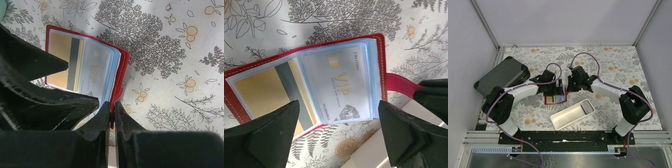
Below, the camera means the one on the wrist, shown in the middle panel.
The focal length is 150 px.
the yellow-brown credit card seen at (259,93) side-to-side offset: 7 centimetres to the left.
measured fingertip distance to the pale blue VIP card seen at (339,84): 2 centimetres.
